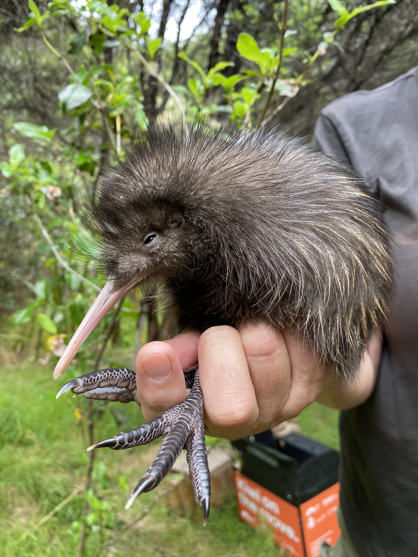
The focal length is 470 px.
Query: Teleop here, how wide is the brown feathered kiwi at (235, 260) so I can set the jaws? Tell me briefly.
Result: Just about 139 mm.
Query: Could you estimate how far the brown feathered kiwi at (235, 260) is from the camera? Answer in a sentence.
Result: I'd say 203 mm.
